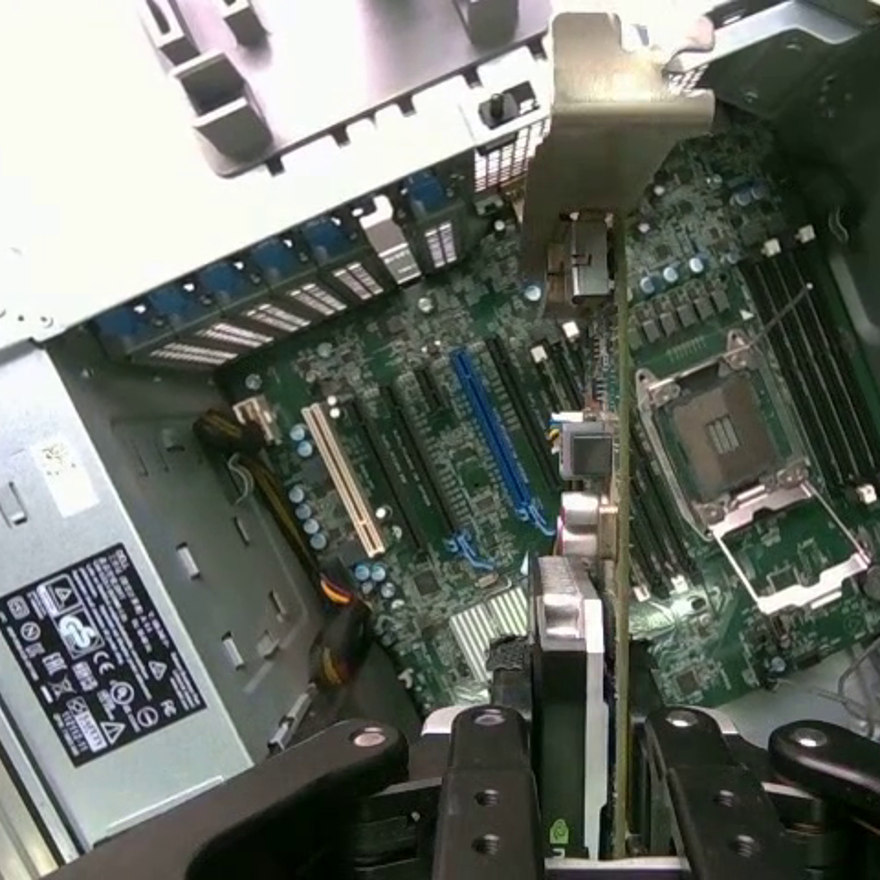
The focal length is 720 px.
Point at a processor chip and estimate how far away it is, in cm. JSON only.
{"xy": [719, 426], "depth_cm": 40.0}
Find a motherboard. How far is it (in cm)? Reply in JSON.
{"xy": [409, 407], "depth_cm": 39.1}
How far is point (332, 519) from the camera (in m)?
0.390
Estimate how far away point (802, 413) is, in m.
0.403
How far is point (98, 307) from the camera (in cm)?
23.4
